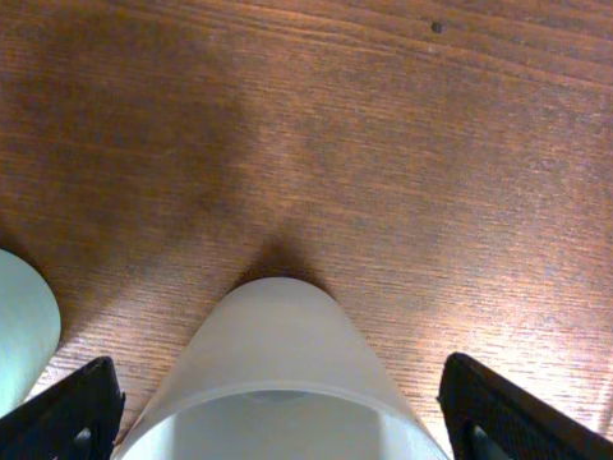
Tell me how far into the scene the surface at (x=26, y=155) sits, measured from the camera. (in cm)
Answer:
14.1 cm
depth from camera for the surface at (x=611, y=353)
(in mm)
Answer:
176 mm
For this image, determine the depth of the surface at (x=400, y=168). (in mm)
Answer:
152 mm
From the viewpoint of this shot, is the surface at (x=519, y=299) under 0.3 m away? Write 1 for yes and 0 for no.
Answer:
1
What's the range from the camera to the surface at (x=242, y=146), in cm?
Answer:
14.6 cm
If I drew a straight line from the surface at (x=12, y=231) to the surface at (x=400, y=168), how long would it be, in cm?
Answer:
14.5 cm
